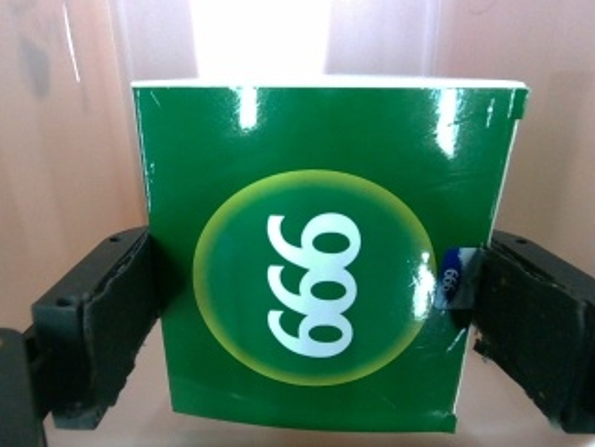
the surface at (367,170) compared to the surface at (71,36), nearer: the surface at (367,170)
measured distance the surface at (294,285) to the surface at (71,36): 0.160m
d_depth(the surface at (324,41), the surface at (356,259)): 0.097m
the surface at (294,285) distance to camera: 0.085m
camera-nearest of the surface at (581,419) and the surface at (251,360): the surface at (581,419)
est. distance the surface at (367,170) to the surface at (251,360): 0.049m
